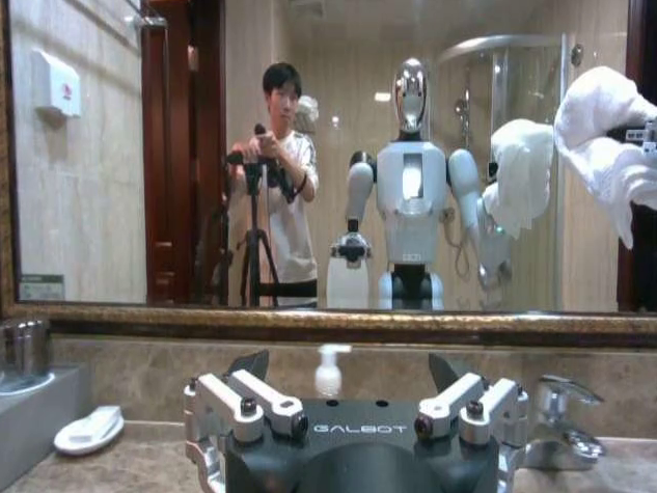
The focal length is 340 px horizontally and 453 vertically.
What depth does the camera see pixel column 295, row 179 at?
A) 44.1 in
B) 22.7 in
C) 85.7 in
A
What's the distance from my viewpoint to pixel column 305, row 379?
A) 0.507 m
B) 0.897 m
A
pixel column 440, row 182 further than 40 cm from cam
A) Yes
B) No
A
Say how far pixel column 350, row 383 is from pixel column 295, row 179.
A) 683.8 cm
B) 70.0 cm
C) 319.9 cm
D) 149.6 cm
B
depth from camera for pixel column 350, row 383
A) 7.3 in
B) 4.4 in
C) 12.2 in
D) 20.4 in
D
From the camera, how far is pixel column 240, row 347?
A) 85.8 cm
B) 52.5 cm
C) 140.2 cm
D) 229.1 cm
B
